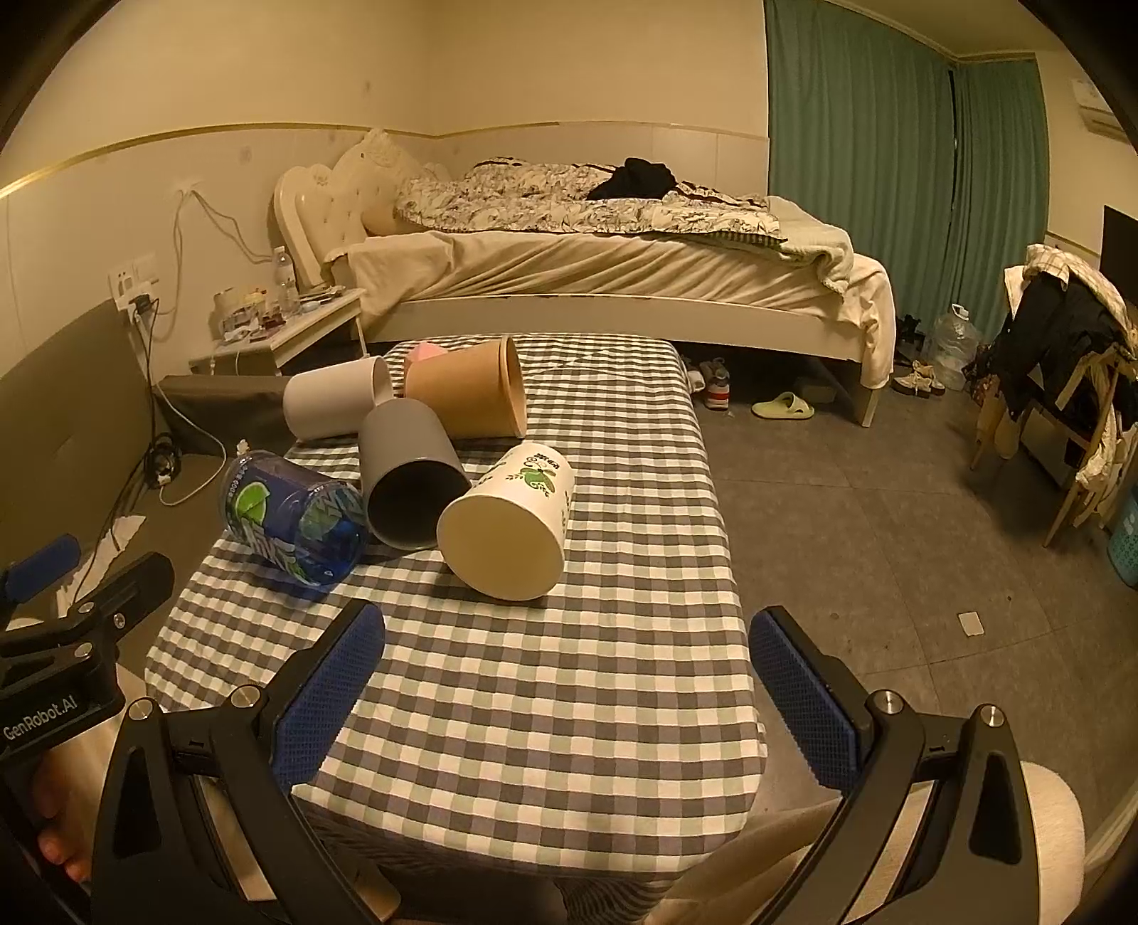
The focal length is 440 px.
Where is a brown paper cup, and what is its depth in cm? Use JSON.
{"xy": [476, 390], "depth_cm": 32.7}
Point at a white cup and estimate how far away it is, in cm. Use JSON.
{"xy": [326, 403], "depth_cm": 35.5}
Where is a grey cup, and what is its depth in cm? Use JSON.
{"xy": [405, 432], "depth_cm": 26.7}
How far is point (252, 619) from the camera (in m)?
0.222
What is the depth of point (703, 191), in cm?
161.4
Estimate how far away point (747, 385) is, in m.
1.552
